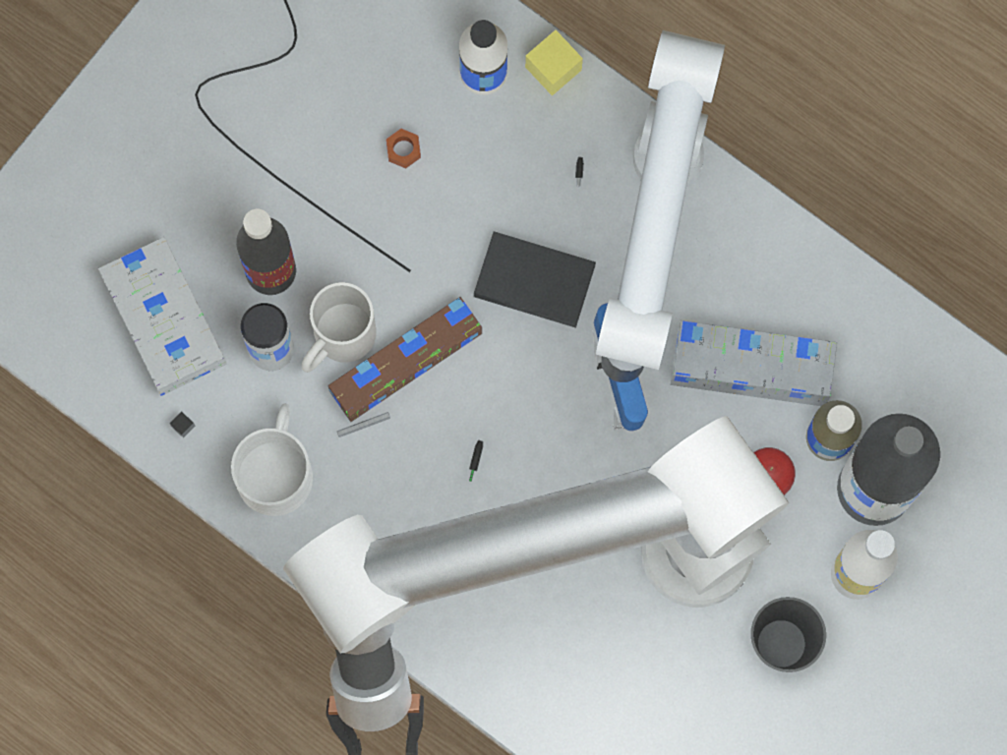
Estimate depth: the surface at 817,426. Give it in m. Answer in JSON. -> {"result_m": 3.67}
Check whether the distance from the camera to the surface at 777,363 is below 3 m. Answer in JSON. -> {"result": false}
In this picture, how far from the camera is the box @ 753,363, in m? Answer in JSON. -> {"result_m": 3.72}
How far into the scene is the cup @ 788,634, counting from the camera, in m? Answer in JSON. -> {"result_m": 3.71}
